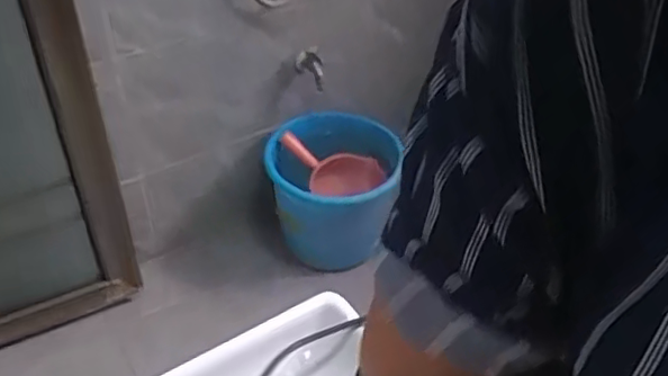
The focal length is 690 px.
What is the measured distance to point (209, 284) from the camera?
5.788ft

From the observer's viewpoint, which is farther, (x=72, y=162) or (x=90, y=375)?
(x=90, y=375)

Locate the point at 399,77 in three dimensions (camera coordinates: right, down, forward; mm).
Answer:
(171, -288, 1796)

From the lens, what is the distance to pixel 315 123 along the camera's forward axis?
162.2 centimetres

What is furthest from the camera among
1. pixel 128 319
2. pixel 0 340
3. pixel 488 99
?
pixel 128 319

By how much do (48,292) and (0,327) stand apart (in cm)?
11.9

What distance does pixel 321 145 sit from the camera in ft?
5.364

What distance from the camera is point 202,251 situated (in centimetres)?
172.3

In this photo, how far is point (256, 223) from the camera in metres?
1.799

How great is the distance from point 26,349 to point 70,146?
0.510m

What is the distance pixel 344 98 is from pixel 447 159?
1392 millimetres

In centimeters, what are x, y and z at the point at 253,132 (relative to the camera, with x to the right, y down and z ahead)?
(-19.3, -13.4, 165.9)

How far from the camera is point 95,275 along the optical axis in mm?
1531

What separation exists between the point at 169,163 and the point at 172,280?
0.313 meters

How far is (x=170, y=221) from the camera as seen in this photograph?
1634 millimetres

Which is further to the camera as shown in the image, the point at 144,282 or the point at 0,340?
the point at 144,282

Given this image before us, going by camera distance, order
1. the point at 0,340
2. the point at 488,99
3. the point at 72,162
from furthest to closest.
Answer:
the point at 0,340 → the point at 72,162 → the point at 488,99

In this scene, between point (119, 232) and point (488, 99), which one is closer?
point (488, 99)

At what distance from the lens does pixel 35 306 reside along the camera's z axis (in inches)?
58.54

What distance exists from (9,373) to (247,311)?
53.5 cm

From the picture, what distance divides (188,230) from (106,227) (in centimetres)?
21.8

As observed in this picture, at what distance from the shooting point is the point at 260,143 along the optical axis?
5.547 feet

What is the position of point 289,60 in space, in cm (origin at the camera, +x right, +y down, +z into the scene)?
(-10.3, -29.5, 159.6)
